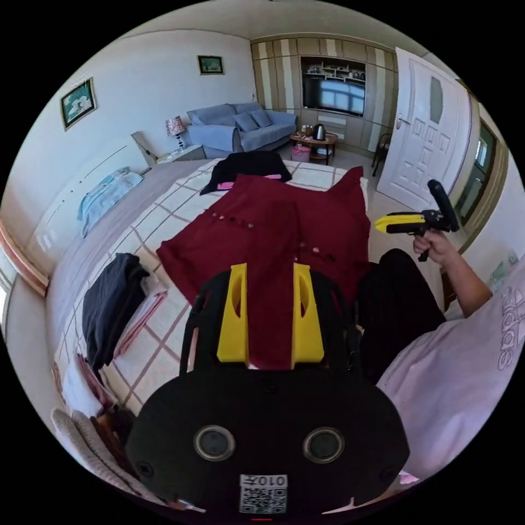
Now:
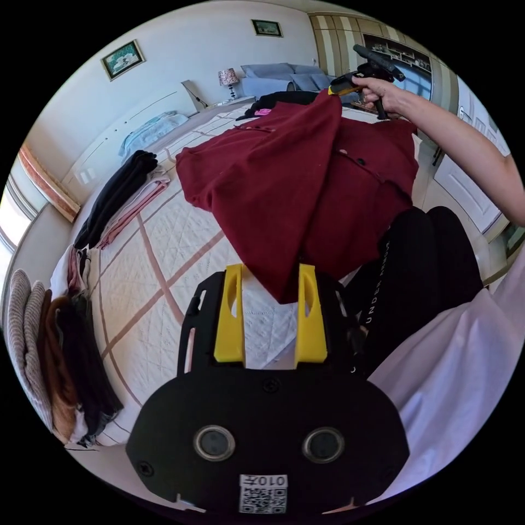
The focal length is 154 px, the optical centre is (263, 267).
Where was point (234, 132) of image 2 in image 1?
[209, 223]
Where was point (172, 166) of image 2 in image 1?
[157, 264]
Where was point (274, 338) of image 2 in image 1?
hidden
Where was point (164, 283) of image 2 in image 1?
hidden
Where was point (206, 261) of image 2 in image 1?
hidden
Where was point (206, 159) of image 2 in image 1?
[199, 268]
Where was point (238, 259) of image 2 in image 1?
hidden
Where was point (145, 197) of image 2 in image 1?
[147, 310]
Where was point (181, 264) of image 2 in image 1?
hidden
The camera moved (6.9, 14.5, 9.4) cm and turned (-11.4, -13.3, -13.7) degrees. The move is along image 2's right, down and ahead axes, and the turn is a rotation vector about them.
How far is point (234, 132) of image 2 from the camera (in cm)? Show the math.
Same point in image 1: (209, 223)
Lens distortion: too large to triangulate
Depth by eye ≈ 34.8 cm
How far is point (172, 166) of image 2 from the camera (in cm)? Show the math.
Same point in image 1: (157, 264)
Lens distortion: too large to triangulate
Depth by eye ≈ 35.6 cm
